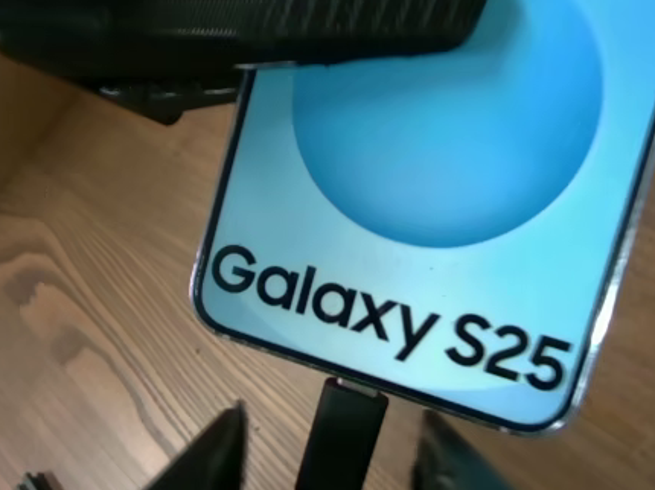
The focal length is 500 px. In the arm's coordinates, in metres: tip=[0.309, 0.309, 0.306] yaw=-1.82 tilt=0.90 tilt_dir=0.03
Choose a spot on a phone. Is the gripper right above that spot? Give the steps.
Phone: pixel (416, 247)
Where the gripper would land: (472, 466)
Gap right in the image ~ 0.022 m (measured parallel to the ground, though from here the point appears left of the landing spot)
Gap up in the image ~ 0.025 m
Image right, in the arm's axes = (cos(yaw), sin(yaw)) = (cos(-1.82), sin(-1.82)) = (-0.247, -0.969)
Image up, in the arm's axes = (-sin(yaw), cos(yaw)) = (0.969, -0.247)
Move = gap right * image right + gap up * image up = 0.022 * (-0.247, -0.969) + 0.025 * (0.969, -0.247) = (0.019, -0.027) m
New position = tip + move = (0.309, 0.309) + (0.019, -0.027) = (0.328, 0.282) m
Distance to move = sqrt(0.019**2 + (-0.027)**2) = 0.033 m
Lined up (within 0.02 m)? 0.033 >= 0.02, so no
